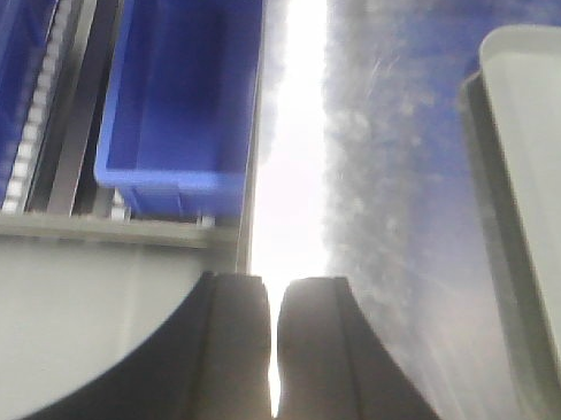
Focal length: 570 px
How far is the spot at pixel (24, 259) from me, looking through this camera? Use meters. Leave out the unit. 1.045
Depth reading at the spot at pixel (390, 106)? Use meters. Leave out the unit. 0.336
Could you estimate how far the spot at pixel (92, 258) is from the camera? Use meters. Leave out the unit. 1.060
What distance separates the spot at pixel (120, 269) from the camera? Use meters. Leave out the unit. 1.055
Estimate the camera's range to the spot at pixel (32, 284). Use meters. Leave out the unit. 1.025
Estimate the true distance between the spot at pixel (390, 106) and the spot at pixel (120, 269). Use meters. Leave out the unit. 0.823
